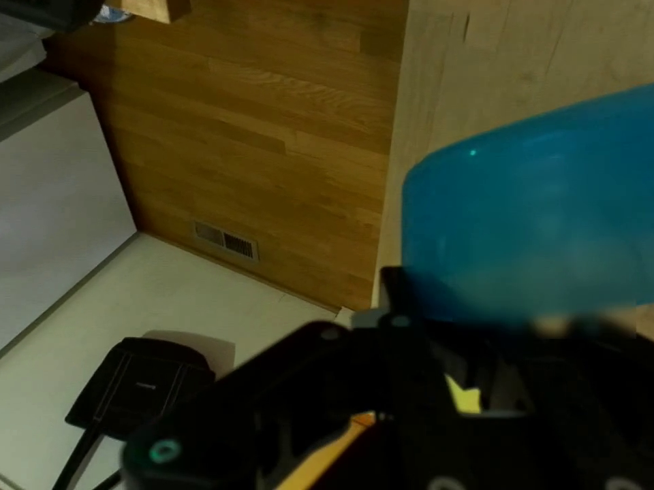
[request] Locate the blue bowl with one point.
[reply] (567, 205)
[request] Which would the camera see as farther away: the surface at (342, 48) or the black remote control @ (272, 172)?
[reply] Black remote control not found
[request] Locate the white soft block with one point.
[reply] No white soft block in view
